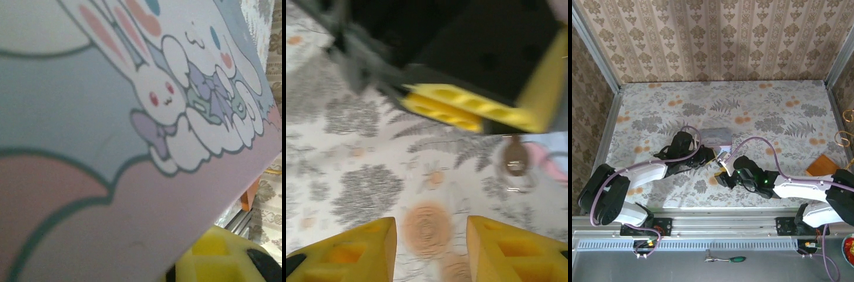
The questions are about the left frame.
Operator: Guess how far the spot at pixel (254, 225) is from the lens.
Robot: 67.4 centimeters
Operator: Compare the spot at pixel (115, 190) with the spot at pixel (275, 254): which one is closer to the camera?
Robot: The spot at pixel (115, 190)
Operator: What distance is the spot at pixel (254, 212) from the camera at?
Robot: 67.3 centimeters
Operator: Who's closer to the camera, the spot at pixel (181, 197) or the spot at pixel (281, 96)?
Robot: The spot at pixel (181, 197)
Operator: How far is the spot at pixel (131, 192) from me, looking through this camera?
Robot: 5.3 centimeters
